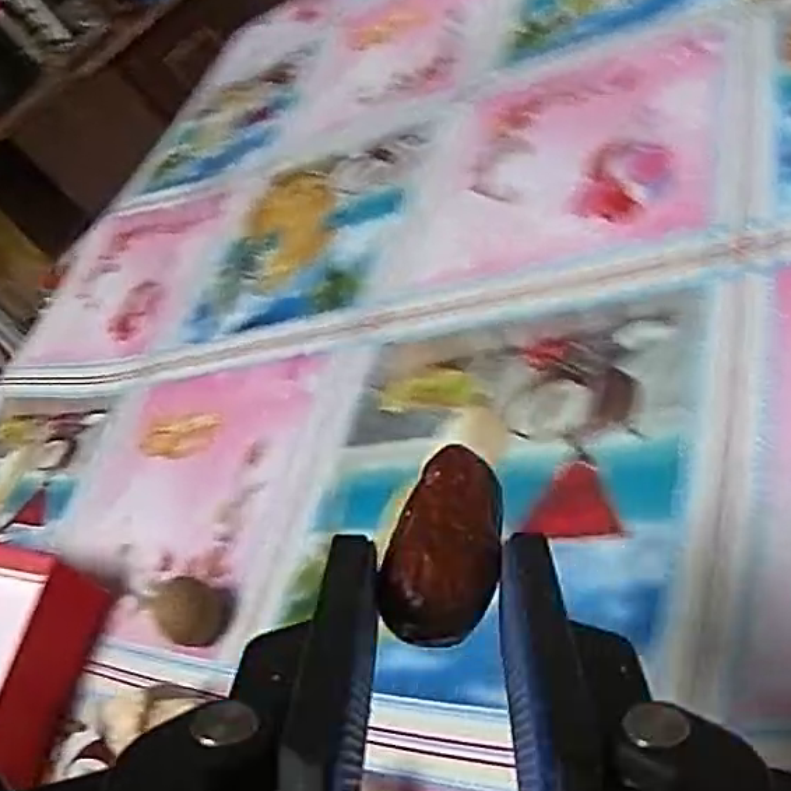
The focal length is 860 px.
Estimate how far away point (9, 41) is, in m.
1.612
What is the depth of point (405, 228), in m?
0.355
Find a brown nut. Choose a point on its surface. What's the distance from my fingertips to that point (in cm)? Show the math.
Where the fingertips would meet: pixel (438, 584), depth ≈ 12.9 cm
Brown nut: pixel (443, 558), depth ≈ 11.7 cm
Ahead = object depth − fingertip depth = 11.7 − 12.9 = -1.2 cm
Right of the fingertips ≈ 0.1 cm
Down from the fingertips ≈ -0.7 cm
Total distance = √(ahead² + right² + down²) = √((-1.2)² + 0.1² + (-0.7)²) = 1.4 cm
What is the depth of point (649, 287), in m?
0.254
